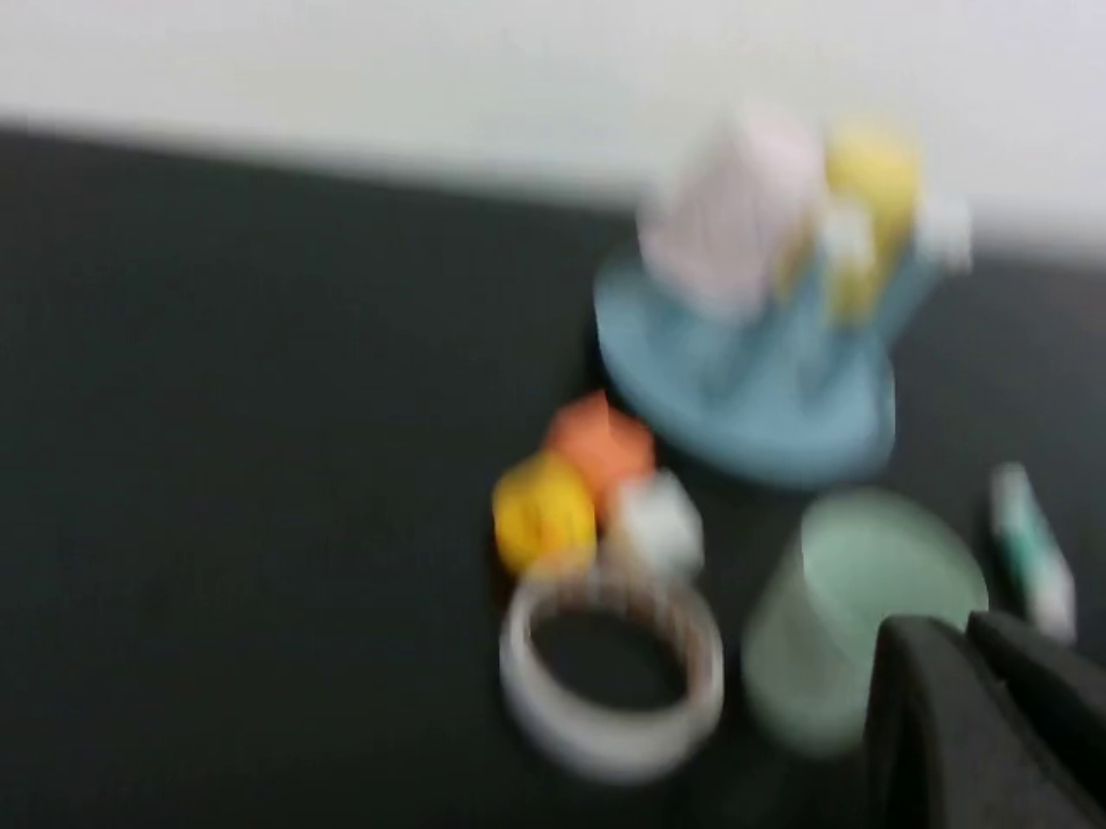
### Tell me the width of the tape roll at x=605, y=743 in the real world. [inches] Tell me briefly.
The tape roll at x=605, y=743 measures 3.9in across.

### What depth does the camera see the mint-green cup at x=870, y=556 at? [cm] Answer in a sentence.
The mint-green cup at x=870, y=556 appears at a camera distance of 47.3cm.

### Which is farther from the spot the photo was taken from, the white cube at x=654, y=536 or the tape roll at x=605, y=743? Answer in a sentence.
Of the white cube at x=654, y=536 and the tape roll at x=605, y=743, the one with the larger depth is the white cube.

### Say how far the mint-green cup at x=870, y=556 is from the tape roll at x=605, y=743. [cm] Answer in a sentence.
A string stretched from the mint-green cup at x=870, y=556 to the tape roll at x=605, y=743 would measure 14.8cm.

